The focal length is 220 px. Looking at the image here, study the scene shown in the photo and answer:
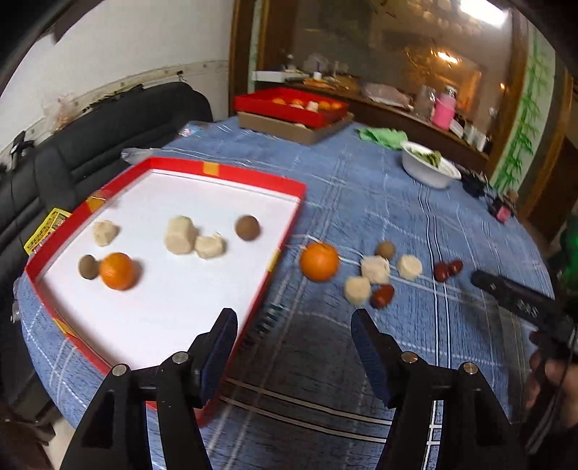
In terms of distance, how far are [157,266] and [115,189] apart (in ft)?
0.568

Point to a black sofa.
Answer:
[72,145]

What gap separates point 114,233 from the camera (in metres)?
0.192

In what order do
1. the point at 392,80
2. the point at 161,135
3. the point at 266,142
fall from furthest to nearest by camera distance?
the point at 161,135 → the point at 392,80 → the point at 266,142

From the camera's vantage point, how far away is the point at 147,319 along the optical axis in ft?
0.482

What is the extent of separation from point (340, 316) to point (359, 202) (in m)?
0.180

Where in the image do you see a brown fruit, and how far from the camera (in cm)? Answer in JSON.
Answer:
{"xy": [385, 250], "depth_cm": 21.5}

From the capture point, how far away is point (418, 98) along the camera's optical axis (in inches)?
24.22

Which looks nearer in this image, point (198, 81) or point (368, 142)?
point (368, 142)

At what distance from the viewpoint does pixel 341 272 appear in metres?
0.208

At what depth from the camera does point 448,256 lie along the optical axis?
9.63 inches

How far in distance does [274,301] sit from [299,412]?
0.299 ft

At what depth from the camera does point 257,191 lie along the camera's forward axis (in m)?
0.279

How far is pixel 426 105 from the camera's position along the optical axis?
0.605m

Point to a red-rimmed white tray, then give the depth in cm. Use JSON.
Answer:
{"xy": [231, 174], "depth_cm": 27.6}

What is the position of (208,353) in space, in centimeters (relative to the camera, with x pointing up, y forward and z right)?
(-3.7, 7.4, -3.1)

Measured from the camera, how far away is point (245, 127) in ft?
1.527

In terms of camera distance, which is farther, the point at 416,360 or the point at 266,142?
the point at 266,142

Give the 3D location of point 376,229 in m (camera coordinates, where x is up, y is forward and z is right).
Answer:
(0.033, 0.257, 0.105)

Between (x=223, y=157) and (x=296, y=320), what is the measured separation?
313 millimetres
